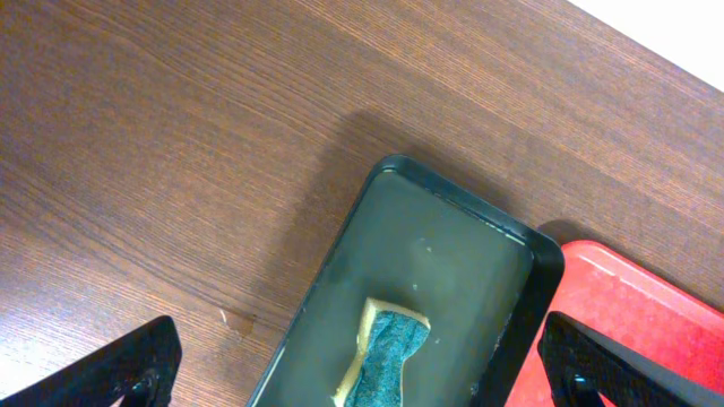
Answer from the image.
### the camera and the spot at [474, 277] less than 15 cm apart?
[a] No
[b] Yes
a

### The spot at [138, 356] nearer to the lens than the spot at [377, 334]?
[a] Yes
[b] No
a

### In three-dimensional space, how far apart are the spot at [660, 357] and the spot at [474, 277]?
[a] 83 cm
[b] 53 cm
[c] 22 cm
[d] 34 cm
c

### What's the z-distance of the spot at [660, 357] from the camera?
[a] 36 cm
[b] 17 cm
a

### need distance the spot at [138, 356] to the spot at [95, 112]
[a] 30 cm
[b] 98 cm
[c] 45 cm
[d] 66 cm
a

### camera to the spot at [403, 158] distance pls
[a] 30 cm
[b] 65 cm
a

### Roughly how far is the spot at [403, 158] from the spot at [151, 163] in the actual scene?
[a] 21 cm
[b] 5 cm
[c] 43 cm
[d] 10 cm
a

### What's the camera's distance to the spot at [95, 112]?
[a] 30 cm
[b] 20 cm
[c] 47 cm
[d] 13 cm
a

